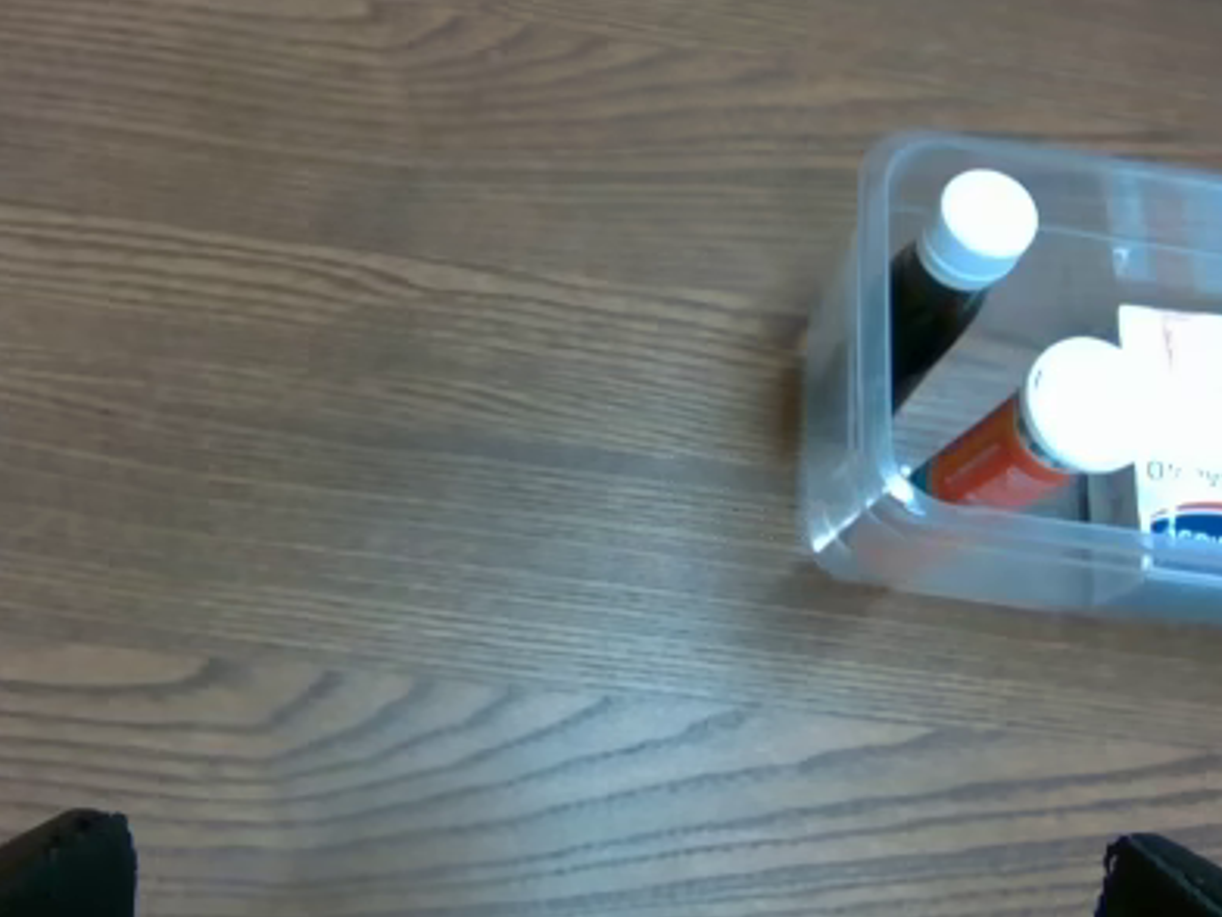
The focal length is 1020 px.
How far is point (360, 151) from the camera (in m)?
0.405
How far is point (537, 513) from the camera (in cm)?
36.8
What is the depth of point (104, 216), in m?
0.381
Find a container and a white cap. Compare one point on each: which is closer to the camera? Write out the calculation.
Container: at (1164, 235), depth ≈ 35.0 cm
White cap: at (977, 235), depth ≈ 29.0 cm
Compare the depths: 29.0 < 35.0
Closer to the camera: white cap
